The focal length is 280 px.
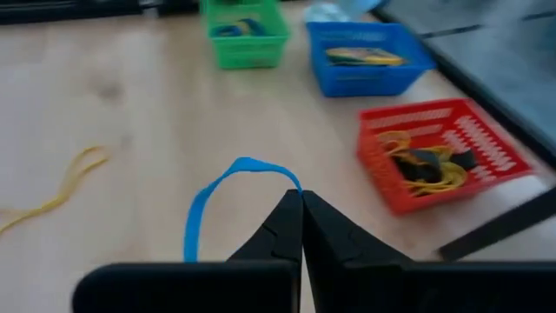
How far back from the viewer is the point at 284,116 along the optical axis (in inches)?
14.46

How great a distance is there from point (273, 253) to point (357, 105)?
0.366 m

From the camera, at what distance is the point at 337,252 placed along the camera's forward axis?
0.063m

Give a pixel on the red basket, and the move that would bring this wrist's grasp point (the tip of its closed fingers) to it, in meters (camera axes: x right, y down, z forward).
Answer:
(435, 162), offset (0.146, -0.011, 0.168)

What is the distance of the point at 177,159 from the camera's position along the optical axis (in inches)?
12.19

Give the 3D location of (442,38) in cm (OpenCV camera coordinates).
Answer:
(136.9, -95.6, 231.1)

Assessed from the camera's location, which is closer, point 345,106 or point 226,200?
point 226,200

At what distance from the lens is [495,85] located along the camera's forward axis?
1957 millimetres

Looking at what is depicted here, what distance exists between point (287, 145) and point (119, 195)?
185 mm

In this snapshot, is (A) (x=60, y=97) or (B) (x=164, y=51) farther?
(B) (x=164, y=51)

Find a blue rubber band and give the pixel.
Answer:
(201, 203)

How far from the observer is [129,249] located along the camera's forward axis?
0.246m

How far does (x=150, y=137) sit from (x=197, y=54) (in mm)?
174

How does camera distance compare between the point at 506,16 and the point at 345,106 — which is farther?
the point at 506,16

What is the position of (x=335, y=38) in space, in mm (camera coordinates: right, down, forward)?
(91, -179, 434)

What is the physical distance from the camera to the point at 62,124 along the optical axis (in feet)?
1.055

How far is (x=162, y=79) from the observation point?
1.269 ft

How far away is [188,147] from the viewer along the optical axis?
321 millimetres

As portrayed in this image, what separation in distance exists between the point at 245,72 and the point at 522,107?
85.95 inches
